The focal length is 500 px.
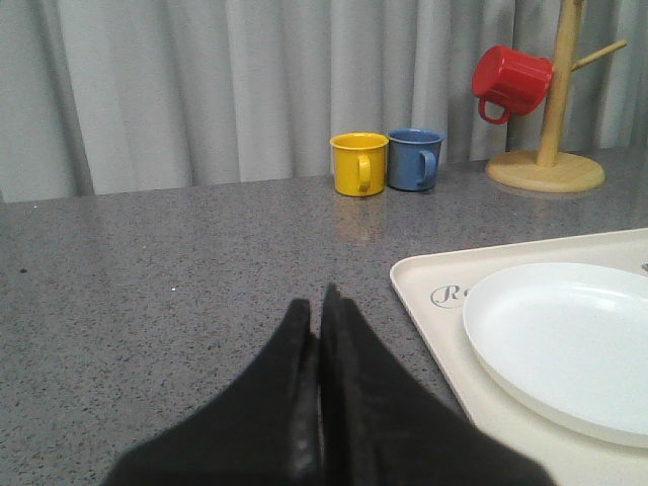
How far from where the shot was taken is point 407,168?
0.650 metres

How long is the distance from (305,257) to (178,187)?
289 mm

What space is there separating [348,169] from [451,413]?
0.577 meters

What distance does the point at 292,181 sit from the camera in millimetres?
720

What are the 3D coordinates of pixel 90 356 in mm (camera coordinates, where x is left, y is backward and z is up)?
(174, -372, -101)

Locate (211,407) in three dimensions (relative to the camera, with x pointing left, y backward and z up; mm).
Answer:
(16, -72, -27)

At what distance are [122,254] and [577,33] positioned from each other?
23.50 inches

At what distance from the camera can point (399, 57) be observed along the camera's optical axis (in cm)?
70.0

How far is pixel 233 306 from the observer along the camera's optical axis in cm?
42.7

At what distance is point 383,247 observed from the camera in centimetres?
52.0

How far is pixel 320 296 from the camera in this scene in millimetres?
446

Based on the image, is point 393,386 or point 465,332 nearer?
point 393,386

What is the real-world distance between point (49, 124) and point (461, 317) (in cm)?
56.6

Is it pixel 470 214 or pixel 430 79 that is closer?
pixel 470 214

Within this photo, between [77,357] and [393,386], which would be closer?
[393,386]

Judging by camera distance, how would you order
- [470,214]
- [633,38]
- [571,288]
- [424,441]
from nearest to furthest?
[424,441] → [571,288] → [470,214] → [633,38]

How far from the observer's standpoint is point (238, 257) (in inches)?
20.00

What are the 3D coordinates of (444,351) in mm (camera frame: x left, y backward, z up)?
(-87, -362, -95)

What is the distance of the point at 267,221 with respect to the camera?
1.942 feet

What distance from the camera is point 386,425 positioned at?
0.067 metres

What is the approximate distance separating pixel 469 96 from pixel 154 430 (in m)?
0.627

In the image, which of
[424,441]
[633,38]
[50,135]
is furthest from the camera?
[633,38]

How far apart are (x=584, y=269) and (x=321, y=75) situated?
42.8 centimetres
